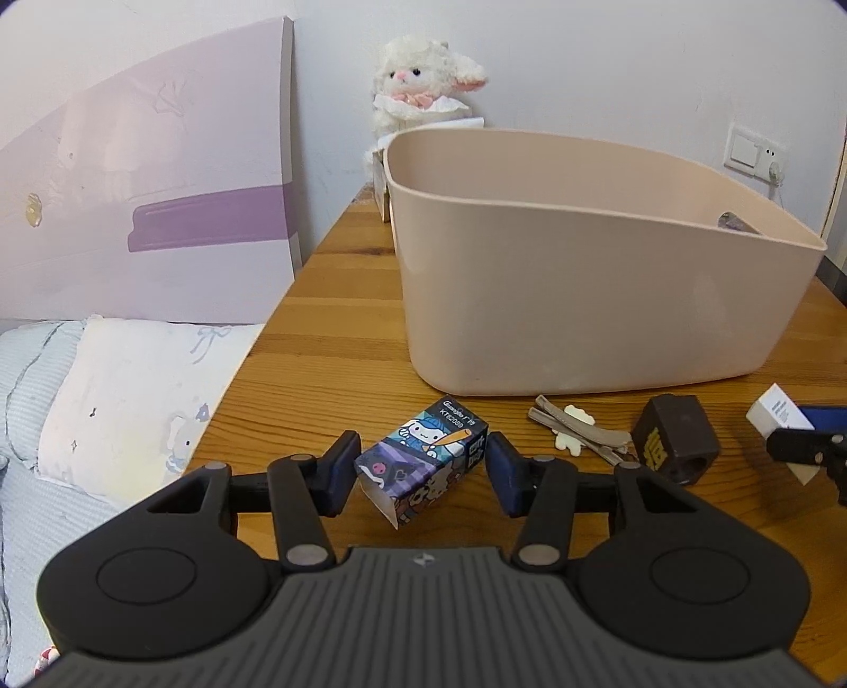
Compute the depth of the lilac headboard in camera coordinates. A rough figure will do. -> About 57 cm
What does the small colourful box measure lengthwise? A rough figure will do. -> About 5 cm
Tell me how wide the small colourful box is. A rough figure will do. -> About 3 cm
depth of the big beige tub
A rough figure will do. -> About 15 cm
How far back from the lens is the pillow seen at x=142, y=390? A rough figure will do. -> About 58 cm
